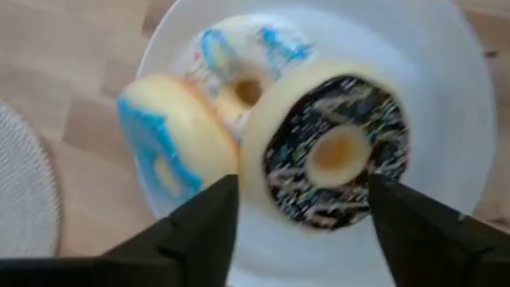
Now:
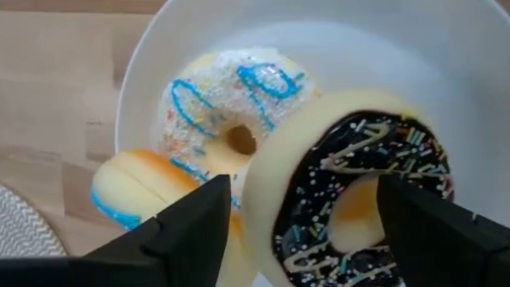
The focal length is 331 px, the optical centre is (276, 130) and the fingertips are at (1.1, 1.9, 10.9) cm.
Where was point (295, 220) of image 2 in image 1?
[287, 140]
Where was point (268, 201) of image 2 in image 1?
[269, 122]
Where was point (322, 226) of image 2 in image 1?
[304, 154]
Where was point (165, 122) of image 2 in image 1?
[191, 61]
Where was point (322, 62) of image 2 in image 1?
[326, 43]
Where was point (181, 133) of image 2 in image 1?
[202, 72]
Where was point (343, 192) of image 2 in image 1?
[326, 131]
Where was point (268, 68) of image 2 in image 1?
[286, 33]
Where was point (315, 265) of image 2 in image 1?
[291, 183]
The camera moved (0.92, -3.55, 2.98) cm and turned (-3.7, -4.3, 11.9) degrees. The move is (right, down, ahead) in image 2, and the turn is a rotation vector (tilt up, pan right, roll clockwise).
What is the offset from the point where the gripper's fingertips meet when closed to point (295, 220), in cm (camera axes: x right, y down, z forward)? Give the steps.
Match in image 1: (287, 140)
Lens distortion: small
Corrected for the turn = (287, 140) rotated by (3.7, 4.3, -11.9) degrees = (311, 114)
Disparity in y = 114 − 220 = -106 px
Pixels from centre = 114 − 130 = -16 px
Depth = (focal length × move down − pixels from centre × move ahead) ÷ disparity = (331 × (-3.55) − (-16) × 2.98) ÷ (-106) = (-1175.05 − (-47.68)) ÷ (-106) = -1127.37 ÷ (-106) = 10.6 cm
Right of the camera = (x − centre x) × depth ÷ focal length = (295 − 276) × 10.6 ÷ 331 = 0.6 cm
Down from the camera = (y − centre y) × depth ÷ focal length = (220 − 130) × 10.6 ÷ 331 = 2.9 cm
From the fingertips = (right, down, depth) − fingertips = (0.6, 2.9, 10.6) − (1.1, 1.9, 10.9) = (-0.5, 1.0, -0.3) cm
Between the fingers? yes
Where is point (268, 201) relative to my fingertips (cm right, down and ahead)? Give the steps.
Match in image 1: (269, 122)
Lens distortion: small
Corrected for the turn = (269, 122) rotated by (3.7, 4.3, -11.9) degrees = (290, 100)
Disparity in y = 100 − 201 = -101 px
Pixels from centre = 100 − 130 = -30 px
Depth = (focal length × move down − pixels from centre × move ahead) ÷ disparity = (331 × (-3.55) − (-30) × 2.98) ÷ (-101) = (-1175.05 − (-89.4)) ÷ (-101) = -1085.65 ÷ (-101) = 10.7 cm
Right of the camera = (x − centre x) × depth ÷ focal length = (268 − 276) × 10.7 ÷ 331 = -0.3 cm
Down from the camera = (y − centre y) × depth ÷ focal length = (201 − 130) × 10.7 ÷ 331 = 2.3 cm
From the fingertips = (right, down, depth) − fingertips = (-0.3, 2.3, 10.7) − (1.1, 1.9, 10.9) = (-1.4, 0.4, -0.2) cm
Between the fingers? yes
